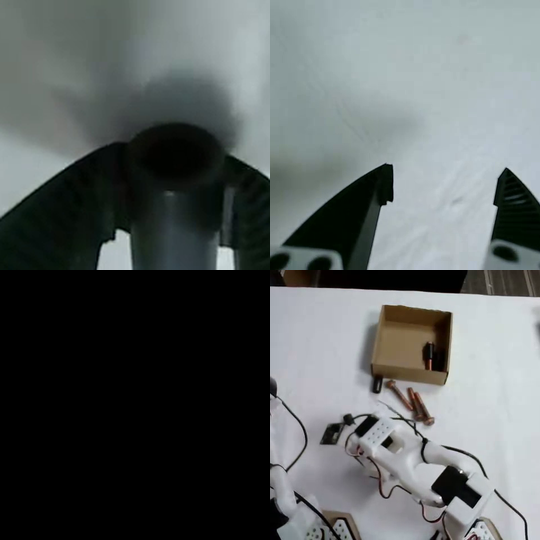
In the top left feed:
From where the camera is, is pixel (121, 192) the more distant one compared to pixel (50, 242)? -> yep
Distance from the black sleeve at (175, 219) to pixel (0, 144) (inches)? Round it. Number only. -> 2
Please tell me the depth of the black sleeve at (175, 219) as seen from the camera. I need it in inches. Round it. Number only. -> 5
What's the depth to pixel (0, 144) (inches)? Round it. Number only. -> 6
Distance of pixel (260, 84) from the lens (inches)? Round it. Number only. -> 5
